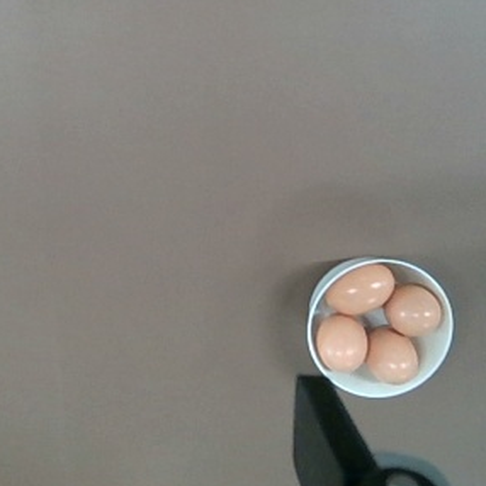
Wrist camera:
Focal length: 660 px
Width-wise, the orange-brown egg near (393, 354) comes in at 3.9 centimetres.
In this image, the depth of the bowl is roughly 54.7 centimetres.
